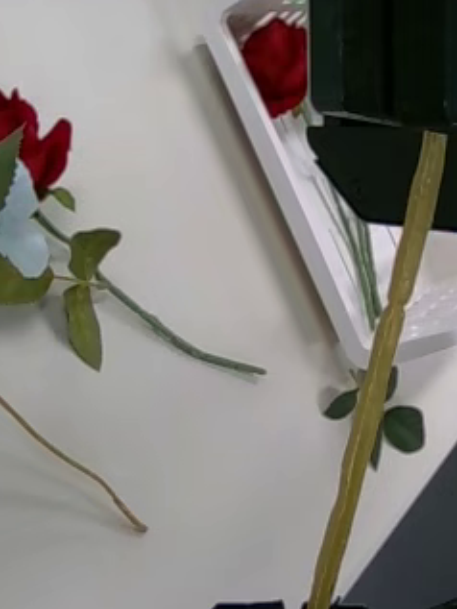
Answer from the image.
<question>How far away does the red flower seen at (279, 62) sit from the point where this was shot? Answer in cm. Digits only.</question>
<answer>66.4</answer>
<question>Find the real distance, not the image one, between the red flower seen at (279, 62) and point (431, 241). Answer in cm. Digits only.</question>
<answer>30.6</answer>
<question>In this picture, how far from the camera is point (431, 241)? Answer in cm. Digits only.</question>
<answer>85.6</answer>
